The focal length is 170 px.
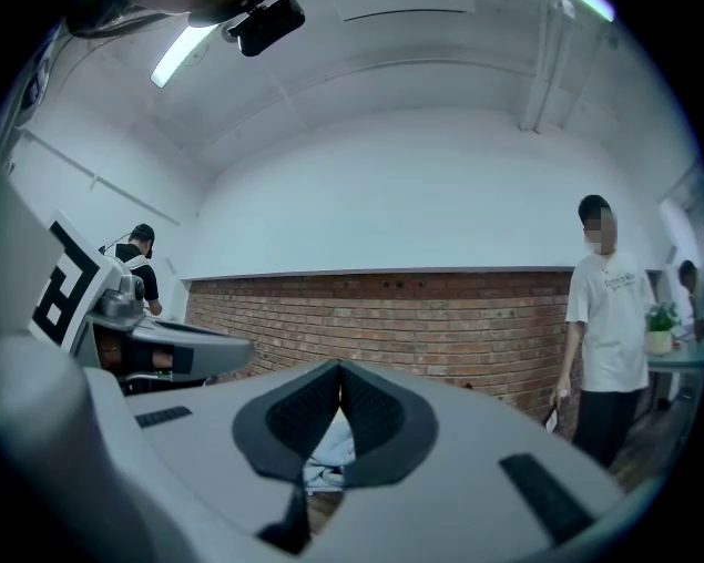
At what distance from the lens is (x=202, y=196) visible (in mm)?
1758

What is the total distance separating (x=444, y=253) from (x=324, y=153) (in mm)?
1264

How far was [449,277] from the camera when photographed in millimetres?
863

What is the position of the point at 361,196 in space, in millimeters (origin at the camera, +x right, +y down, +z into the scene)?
(66, -535, 990)

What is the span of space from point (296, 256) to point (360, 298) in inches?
18.66

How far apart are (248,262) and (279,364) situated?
0.770 m

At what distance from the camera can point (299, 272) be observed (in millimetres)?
973

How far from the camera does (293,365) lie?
3.187ft

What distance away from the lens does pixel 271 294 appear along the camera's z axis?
1.164 m

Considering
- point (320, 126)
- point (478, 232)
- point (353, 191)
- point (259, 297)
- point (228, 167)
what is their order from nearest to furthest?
point (478, 232), point (353, 191), point (259, 297), point (320, 126), point (228, 167)

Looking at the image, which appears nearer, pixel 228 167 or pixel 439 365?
pixel 439 365

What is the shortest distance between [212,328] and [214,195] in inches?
68.64

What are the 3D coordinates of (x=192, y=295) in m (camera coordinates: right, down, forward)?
(-1.903, 0.168, 1.524)

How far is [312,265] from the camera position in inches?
37.67

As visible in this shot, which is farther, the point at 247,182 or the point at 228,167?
the point at 228,167

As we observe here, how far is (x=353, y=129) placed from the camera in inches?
48.39

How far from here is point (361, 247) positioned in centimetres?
89.8

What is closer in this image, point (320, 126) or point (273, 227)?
point (273, 227)

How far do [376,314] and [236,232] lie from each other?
4.474 ft

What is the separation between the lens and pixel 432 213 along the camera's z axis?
2.753 ft

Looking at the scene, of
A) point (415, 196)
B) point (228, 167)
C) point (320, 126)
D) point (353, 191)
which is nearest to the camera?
point (415, 196)

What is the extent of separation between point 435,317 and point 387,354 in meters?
0.320

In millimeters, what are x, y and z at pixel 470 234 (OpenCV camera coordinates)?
(618, -244, 757)
